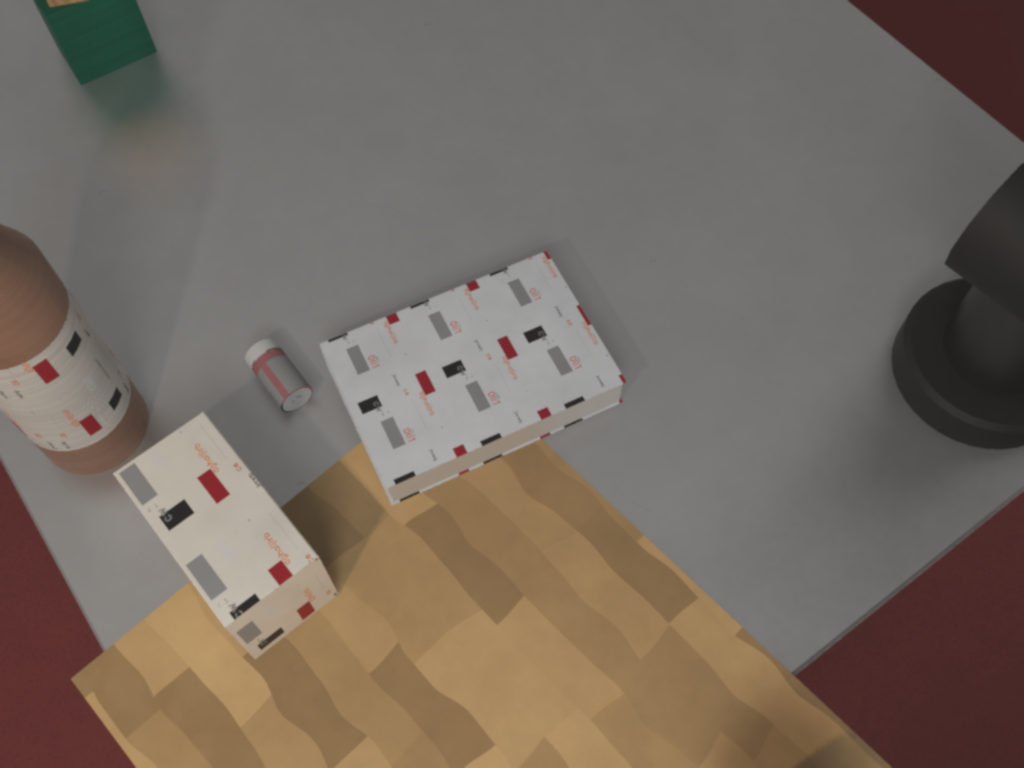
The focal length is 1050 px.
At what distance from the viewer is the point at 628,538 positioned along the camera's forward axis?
708 mm

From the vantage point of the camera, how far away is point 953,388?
720 millimetres

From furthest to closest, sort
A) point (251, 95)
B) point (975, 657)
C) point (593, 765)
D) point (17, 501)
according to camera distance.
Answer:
point (17, 501) → point (975, 657) → point (251, 95) → point (593, 765)

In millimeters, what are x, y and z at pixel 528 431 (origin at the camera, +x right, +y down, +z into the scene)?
(11, 33, 726)

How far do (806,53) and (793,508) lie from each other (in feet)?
1.399

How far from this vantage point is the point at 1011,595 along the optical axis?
1.394 m

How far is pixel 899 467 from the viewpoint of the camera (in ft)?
2.399

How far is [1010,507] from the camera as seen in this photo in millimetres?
1452

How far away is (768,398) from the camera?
758 mm

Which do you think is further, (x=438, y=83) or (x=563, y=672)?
(x=438, y=83)

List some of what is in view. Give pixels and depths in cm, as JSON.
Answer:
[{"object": "battery", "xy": [278, 375], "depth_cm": 74.1}]

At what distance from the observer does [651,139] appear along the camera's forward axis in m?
0.872

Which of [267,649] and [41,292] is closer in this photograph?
[41,292]

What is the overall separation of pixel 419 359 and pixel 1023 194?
39.4 centimetres

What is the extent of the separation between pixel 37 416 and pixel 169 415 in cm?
11.3

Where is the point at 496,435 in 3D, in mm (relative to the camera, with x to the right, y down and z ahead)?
(-10, 35, 710)

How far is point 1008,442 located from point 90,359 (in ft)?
1.999

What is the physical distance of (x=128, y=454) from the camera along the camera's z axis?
738mm
